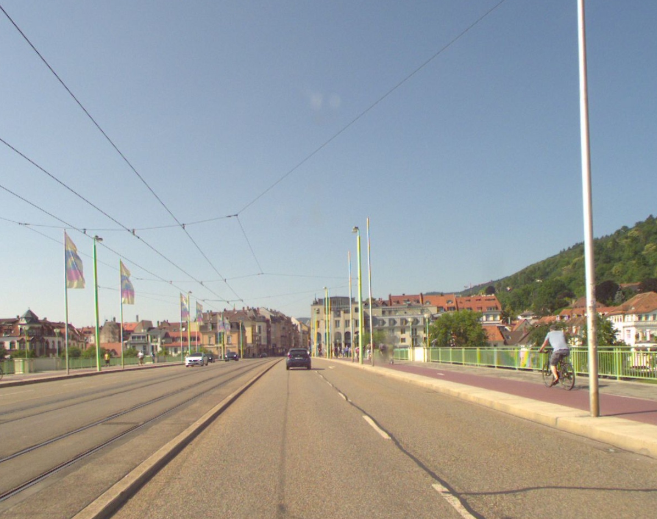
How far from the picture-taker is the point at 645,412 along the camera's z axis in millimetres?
9732

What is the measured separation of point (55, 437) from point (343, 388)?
39.5 ft

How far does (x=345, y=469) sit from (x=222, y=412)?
6158mm

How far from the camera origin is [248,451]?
7.32 meters

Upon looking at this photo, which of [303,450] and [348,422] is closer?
[303,450]

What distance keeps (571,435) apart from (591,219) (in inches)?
153

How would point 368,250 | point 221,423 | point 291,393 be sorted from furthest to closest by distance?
point 368,250 > point 291,393 > point 221,423

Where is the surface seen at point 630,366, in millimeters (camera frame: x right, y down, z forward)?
(8982, 3238, 16669)

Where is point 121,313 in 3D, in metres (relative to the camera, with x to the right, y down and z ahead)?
(-19.03, 4.83, 46.79)

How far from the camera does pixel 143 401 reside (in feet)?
45.4

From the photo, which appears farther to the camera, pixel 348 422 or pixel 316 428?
pixel 348 422

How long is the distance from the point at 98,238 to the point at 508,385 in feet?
117

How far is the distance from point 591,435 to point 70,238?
116 feet

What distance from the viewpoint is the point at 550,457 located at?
7.10 meters

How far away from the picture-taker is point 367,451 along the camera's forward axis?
24.0 ft

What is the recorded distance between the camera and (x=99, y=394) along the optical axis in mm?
16662

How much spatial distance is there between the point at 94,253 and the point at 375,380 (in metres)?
28.6

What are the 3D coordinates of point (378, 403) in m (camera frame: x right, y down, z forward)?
(1.25, 3.74, 13.74)

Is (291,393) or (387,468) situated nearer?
(387,468)

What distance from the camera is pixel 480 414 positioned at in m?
11.5

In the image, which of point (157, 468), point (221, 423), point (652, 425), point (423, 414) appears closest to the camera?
point (157, 468)

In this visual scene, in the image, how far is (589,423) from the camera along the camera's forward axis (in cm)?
896

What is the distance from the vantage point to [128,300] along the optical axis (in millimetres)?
47355
